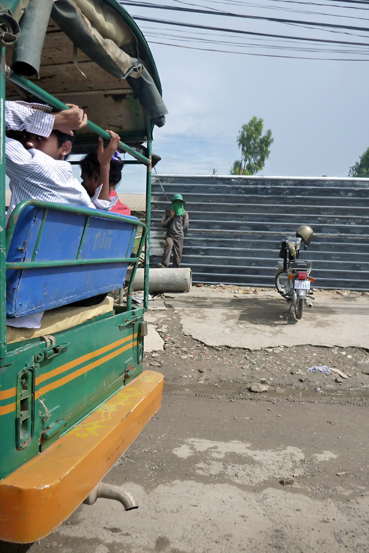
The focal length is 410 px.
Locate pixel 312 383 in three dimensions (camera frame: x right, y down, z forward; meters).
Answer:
(1.45, 1.20, 4.64)

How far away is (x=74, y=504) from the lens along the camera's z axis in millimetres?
1629

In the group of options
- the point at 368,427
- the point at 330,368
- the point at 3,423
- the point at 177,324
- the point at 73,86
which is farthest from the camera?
the point at 177,324

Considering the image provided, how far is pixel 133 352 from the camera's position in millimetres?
2855

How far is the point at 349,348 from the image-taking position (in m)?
5.43

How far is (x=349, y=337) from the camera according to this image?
5746 mm

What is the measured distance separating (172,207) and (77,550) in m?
7.87

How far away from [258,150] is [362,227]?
1098 inches

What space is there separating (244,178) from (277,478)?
25.4ft

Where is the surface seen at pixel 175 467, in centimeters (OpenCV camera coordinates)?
(-7, 136, 291)

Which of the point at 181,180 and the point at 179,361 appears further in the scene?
the point at 181,180

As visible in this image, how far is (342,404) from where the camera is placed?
4160 millimetres

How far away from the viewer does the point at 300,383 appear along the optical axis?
4645mm

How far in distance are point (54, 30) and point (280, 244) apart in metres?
7.86

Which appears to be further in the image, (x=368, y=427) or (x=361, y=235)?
(x=361, y=235)

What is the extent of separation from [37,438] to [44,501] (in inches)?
11.5

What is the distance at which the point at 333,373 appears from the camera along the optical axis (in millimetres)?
4840

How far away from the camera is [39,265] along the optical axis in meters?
1.64

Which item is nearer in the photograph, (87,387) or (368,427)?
(87,387)

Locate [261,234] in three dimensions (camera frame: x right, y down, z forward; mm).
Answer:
(1808, -983, 9594)

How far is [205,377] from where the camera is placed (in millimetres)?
4758

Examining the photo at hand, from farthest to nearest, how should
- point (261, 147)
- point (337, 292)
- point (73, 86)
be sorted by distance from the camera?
point (261, 147) → point (337, 292) → point (73, 86)

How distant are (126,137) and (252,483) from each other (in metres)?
2.79
